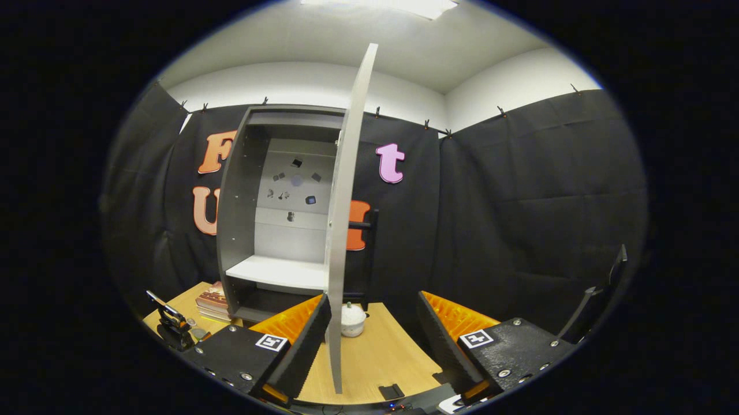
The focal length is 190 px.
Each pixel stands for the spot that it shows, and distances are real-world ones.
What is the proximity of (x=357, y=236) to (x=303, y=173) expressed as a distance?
494 millimetres

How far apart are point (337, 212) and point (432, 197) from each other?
1108mm

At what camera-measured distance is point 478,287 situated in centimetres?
85.2

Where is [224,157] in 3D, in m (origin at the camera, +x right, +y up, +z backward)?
(-0.879, 0.371, -0.808)

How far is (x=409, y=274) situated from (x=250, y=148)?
1.188 metres

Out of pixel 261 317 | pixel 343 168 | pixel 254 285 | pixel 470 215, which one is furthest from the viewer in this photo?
pixel 470 215

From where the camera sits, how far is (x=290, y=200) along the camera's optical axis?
77.9 cm

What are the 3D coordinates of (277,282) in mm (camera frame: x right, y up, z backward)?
(-300, -260, -506)

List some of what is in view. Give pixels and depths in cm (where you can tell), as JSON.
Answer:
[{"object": "black gadget", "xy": [170, 325]}, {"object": "small white round pot", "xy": [352, 320], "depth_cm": 64.9}, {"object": "cabinet door", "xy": [345, 219], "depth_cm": 18.7}, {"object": "books", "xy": [211, 302]}]

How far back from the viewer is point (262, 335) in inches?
2.51

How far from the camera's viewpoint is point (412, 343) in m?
0.623

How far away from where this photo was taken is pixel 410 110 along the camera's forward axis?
1349mm

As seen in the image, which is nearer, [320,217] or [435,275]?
[320,217]

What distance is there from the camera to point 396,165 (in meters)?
1.118

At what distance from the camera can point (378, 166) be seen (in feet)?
3.552

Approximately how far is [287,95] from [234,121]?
45.4 centimetres

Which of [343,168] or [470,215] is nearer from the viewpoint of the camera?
[343,168]

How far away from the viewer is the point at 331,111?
0.545 metres
